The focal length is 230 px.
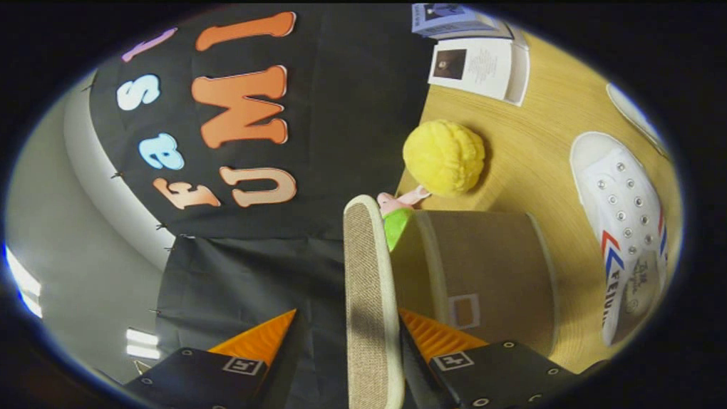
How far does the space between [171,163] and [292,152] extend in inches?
18.78

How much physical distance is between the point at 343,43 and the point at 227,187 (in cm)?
66.1

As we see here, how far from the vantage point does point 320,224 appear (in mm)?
1003

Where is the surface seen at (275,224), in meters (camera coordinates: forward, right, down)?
(0.954, -0.394, 0.088)

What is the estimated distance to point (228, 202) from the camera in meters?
0.80

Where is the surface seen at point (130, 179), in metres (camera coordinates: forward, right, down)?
(0.555, -0.996, -0.139)

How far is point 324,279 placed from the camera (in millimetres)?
1102

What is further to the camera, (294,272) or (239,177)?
(294,272)

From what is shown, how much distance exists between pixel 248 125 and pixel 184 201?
0.52 metres

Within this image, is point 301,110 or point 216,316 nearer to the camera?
point 301,110

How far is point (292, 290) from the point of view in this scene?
1.01 metres

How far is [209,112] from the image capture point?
49.7 centimetres

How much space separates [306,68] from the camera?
18.73 inches

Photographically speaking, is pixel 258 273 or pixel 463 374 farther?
pixel 258 273

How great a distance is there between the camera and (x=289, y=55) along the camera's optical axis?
1.439 feet

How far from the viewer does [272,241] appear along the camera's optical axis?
43.23 inches

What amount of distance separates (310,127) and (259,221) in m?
0.53

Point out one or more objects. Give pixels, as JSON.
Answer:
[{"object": "round brown fabric storage box", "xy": [487, 278]}, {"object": "light wooden table", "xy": [544, 150]}, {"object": "yellow knitted ball", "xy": [443, 157]}]
